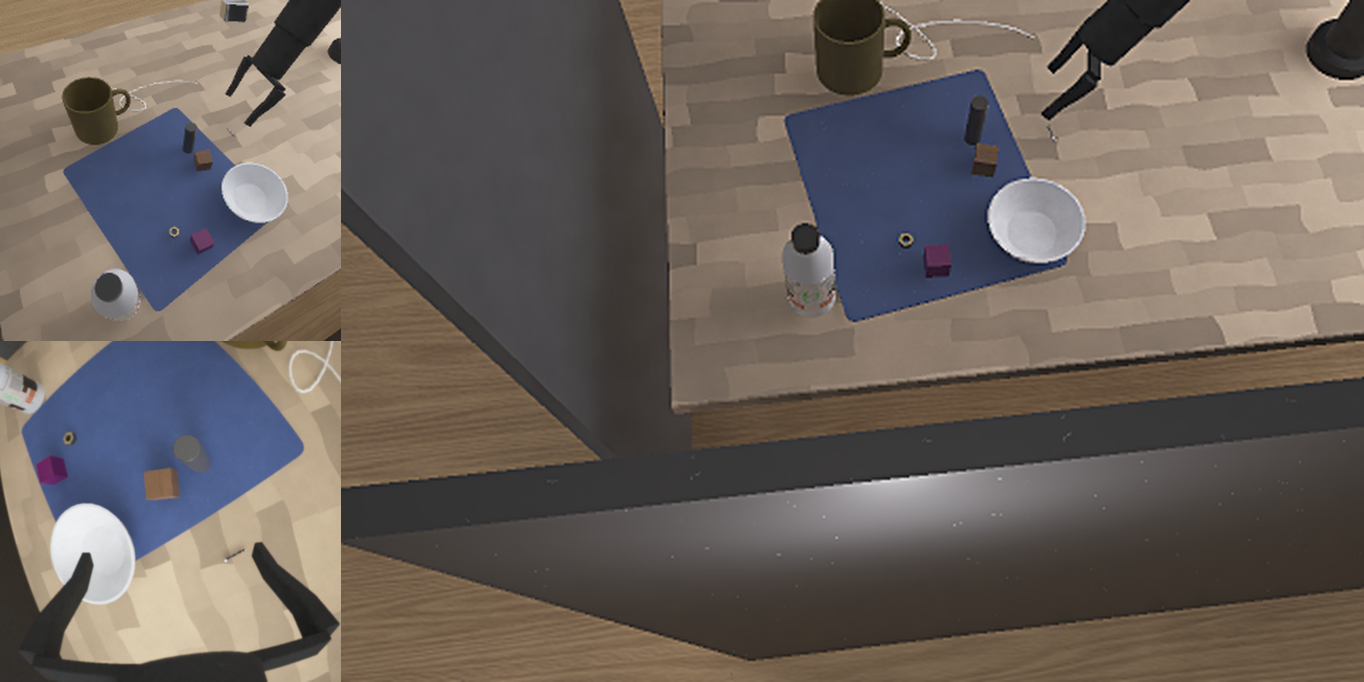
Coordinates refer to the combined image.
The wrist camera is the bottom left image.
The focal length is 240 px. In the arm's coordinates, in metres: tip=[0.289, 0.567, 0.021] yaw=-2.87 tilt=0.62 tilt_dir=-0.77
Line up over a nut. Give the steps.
Nut: at (67, 437)
Going straight down, the gripper lands at: (202, 533)
Error right in the picture ≈ -0.175 m
Error up in the picture ≈ 0.131 m
Picture right, in the arm's axes = (cos(yaw), sin(yaw)) = (cos(-2.87), sin(-2.87)) = (-0.963, -0.268)
Picture up, in the arm's axes = (-sin(yaw), cos(yaw)) = (0.268, -0.963)
Move = error right * picture right + error up * picture up = -0.175 * (-0.963, -0.268) + 0.131 * (0.268, -0.963) = (0.204, -0.079) m
Target = tip + move = (0.289, 0.567) + (0.204, -0.079) = (0.493, 0.488) m
Distance to move = sqrt(0.204^2 + (-0.079)^2) = 0.219 m
Already lined up (within 0.02 m)? 0.219 >= 0.02, so no
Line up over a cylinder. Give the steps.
Cylinder: at (191, 453)
Going straight down, the gripper lands at: (202, 533)
Error right in the picture ≈ 0.006 m (measured in the arm's xy plane; from this camera angle, the point appears left of the landing spot)
Error up in the picture ≈ 0.071 m
Picture right, in the arm's axes = (cos(yaw), sin(yaw)) = (cos(-2.87), sin(-2.87)) = (-0.963, -0.268)
Picture up, in the arm's axes = (-sin(yaw), cos(yaw)) = (0.268, -0.963)
Move = error right * picture right + error up * picture up = 0.006 * (-0.963, -0.268) + 0.071 * (0.268, -0.963) = (0.013, -0.070) m
Target = tip + move = (0.289, 0.567) + (0.013, -0.070) = (0.302, 0.497) m
Distance to move = sqrt(0.013^2 + (-0.070)^2) = 0.071 m
Already lined up (within 0.02 m)? 0.071 >= 0.02, so no
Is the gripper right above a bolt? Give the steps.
Bolt: at (232, 555)
Going straight down, the gripper lands at: (202, 533)
Error right in the picture ≈ 0.032 m
Error up in the picture ≈ -0.023 m
Picture right, in the arm's axes = (cos(yaw), sin(yaw)) = (cos(-2.87), sin(-2.87)) = (-0.963, -0.268)
Picture up, in the arm's axes = (-sin(yaw), cos(yaw)) = (0.268, -0.963)
Move = error right * picture right + error up * picture up = 0.032 * (-0.963, -0.268) + (-0.023) * (0.268, -0.963) = (-0.037, 0.014) m
Target = tip + move = (0.289, 0.567) + (-0.037, 0.014) = (0.252, 0.581) m
Distance to move = sqrt((-0.037)^2 + 0.014^2) = 0.040 m
Lined up (within 0.02 m)? 0.040 >= 0.02, so no
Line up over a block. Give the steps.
Block: at (161, 484)
Going straight down, the gripper lands at: (202, 533)
Error right in the picture ≈ -0.034 m
Error up in the picture ≈ 0.053 m
Picture right, in the arm's axes = (cos(yaw), sin(yaw)) = (cos(-2.87), sin(-2.87)) = (-0.963, -0.268)
Picture up, in the arm's axes = (-sin(yaw), cos(yaw)) = (0.268, -0.963)
Move = error right * picture right + error up * picture up = -0.034 * (-0.963, -0.268) + 0.053 * (0.268, -0.963) = (0.047, -0.042) m
Target = tip + move = (0.289, 0.567) + (0.047, -0.042) = (0.336, 0.525) m
Distance to move = sqrt(0.047^2 + (-0.042)^2) = 0.063 m
Already lined up (within 0.02 m)? 0.063 >= 0.02, so no
